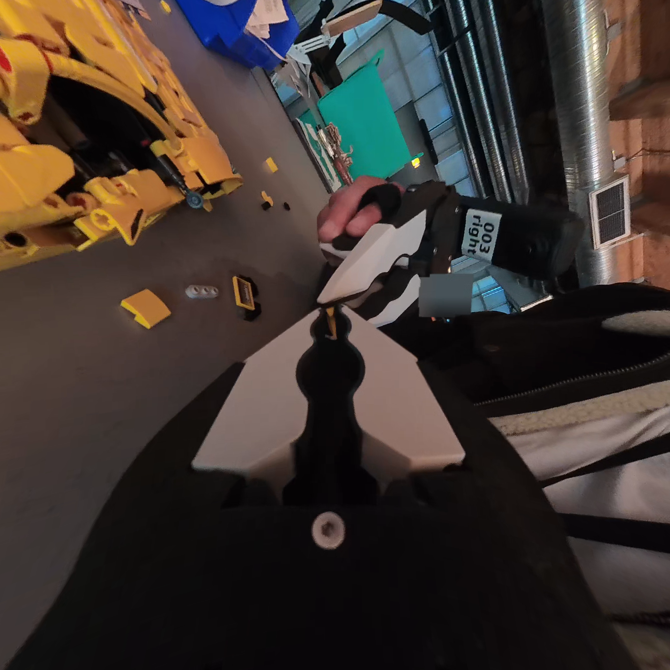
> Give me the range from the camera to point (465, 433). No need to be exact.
Approximately 3 inches.
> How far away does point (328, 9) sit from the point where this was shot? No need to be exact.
Approximately 89 inches.
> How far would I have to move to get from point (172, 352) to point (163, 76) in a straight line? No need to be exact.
Approximately 7 inches.
